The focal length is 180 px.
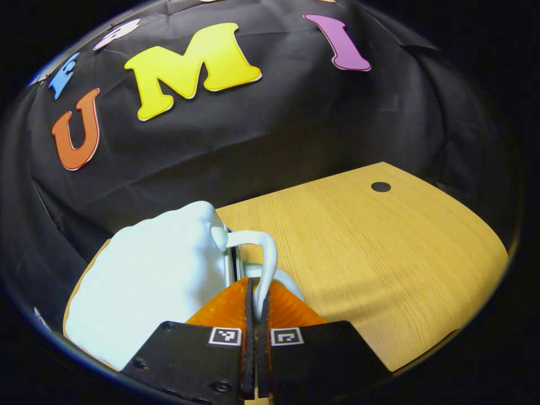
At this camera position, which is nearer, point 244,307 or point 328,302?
point 244,307

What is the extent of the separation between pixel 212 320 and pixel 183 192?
17.07 inches

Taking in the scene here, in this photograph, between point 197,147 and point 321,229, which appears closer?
point 321,229

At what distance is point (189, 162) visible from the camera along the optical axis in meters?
0.40

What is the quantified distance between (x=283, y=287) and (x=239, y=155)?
364mm

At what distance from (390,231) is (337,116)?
334 mm

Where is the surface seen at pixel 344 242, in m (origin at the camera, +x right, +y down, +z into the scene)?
(0.126, 0.076, 0.276)

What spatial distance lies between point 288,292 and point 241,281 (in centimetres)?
4.0

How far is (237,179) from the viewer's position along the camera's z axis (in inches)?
17.68

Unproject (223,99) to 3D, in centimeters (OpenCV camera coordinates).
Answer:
(-10.3, -26.7, 33.2)

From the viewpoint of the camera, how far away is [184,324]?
6.2cm

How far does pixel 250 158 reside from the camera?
421mm

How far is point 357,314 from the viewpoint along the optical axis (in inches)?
6.34

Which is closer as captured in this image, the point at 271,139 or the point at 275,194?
the point at 271,139

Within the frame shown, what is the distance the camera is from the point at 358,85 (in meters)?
0.34

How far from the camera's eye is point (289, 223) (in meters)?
0.36

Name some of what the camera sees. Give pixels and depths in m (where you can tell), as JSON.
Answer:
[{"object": "bare wooden table", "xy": [380, 270], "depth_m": 0.207}, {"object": "handle", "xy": [268, 264]}]

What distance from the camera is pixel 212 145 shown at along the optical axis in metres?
0.39
